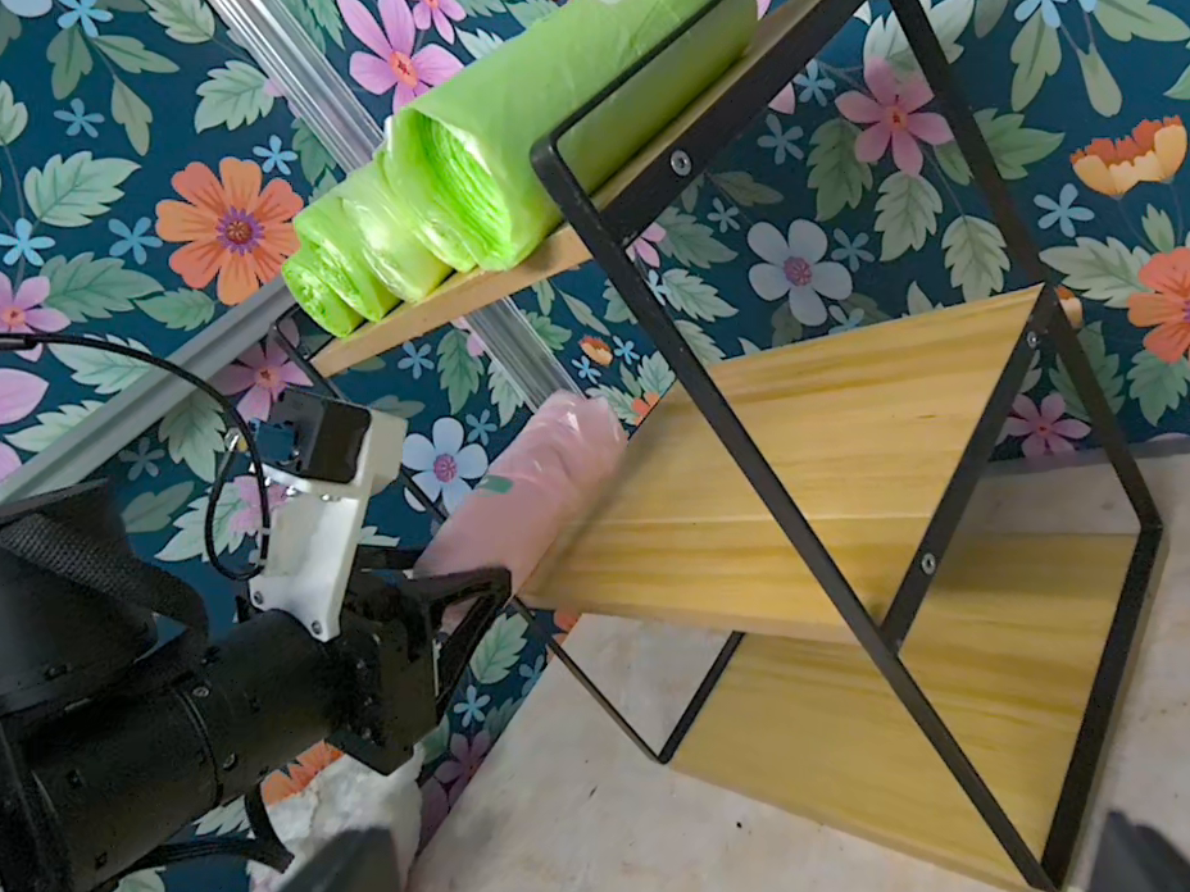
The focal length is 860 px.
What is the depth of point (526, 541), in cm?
43.8
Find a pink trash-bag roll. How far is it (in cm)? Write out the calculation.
Location: (546, 479)
Edges: (489, 470), (561, 530)
Size in the image = sqrt((561 - 489)^2 + (530 - 470)^2) = 94 px
Actual size: about 5.3 cm
Depth = focal length * actual size / size in the image = 860 * 5.3 / 94 = 48.5 cm
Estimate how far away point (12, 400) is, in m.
0.604
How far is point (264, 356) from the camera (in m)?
0.726
